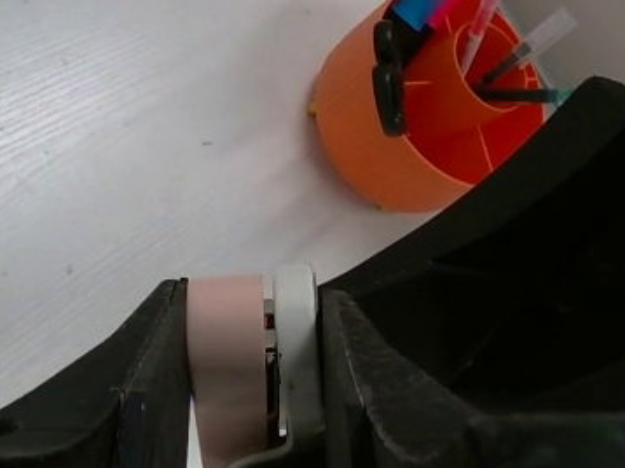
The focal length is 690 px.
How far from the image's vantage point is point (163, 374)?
9.4cm

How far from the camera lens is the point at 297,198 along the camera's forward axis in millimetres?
476

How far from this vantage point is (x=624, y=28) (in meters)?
0.62

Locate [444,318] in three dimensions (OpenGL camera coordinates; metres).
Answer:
(0.034, -0.022, -0.177)

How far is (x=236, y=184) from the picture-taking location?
45.3cm

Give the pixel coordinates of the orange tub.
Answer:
[418, 138]

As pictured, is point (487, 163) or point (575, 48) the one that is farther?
point (575, 48)

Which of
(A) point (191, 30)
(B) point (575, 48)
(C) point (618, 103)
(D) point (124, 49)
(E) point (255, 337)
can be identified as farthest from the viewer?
(B) point (575, 48)

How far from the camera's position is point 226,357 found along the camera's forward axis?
3.98 inches

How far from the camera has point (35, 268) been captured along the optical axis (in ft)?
1.23

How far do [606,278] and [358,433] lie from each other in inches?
5.64

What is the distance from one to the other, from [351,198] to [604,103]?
348 millimetres

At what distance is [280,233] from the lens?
46.2cm

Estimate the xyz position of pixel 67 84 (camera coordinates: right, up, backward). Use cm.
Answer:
(-14.9, 9.1, -40.8)

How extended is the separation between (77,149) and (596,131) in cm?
32.3

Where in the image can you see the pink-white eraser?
[245, 365]

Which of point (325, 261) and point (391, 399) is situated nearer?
point (391, 399)

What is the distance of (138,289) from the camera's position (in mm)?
403

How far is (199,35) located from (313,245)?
0.537 ft
